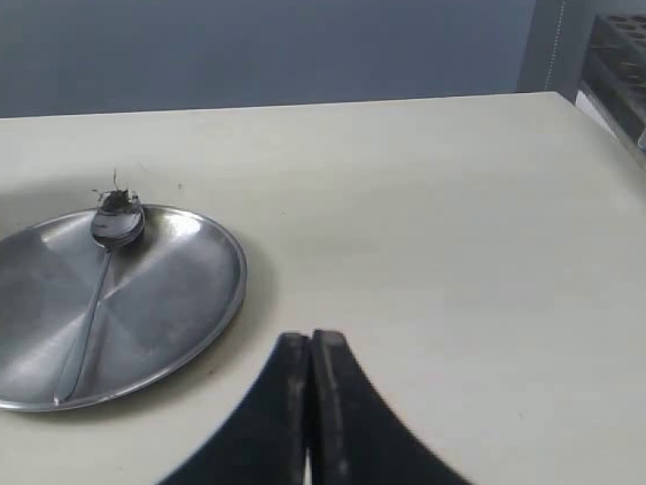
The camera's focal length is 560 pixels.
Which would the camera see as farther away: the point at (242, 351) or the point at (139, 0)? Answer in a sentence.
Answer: The point at (139, 0) lies farther out.
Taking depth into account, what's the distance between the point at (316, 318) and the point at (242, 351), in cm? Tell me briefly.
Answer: About 5.5 cm, straight-line.
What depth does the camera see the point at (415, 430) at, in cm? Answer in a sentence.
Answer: The depth is 31.6 cm.
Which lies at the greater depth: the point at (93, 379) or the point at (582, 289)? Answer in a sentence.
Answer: It's the point at (582, 289).
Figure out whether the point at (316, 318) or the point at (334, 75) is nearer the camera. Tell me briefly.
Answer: Going with the point at (316, 318).
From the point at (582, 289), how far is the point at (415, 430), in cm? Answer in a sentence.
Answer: It's about 17.5 cm.
